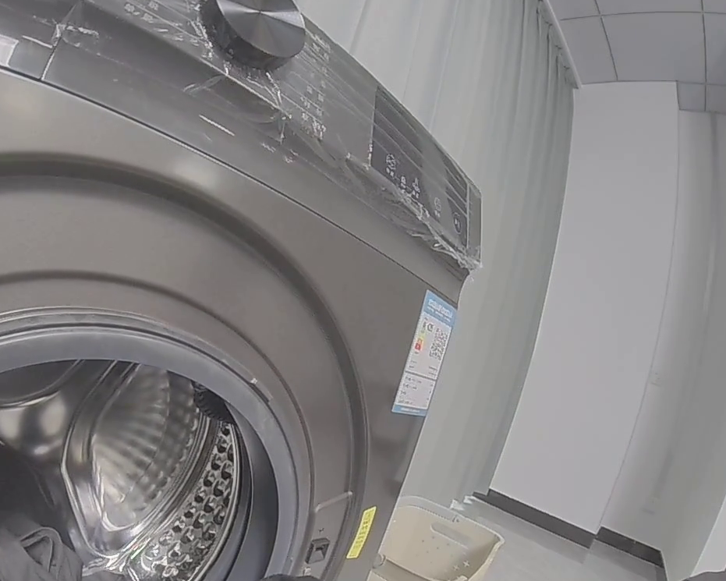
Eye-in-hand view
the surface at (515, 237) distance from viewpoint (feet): 6.4
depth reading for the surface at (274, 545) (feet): 0.9
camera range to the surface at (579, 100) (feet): 8.7
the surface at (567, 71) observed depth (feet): 8.7
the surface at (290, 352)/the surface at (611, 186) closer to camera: surface at (290, 352)
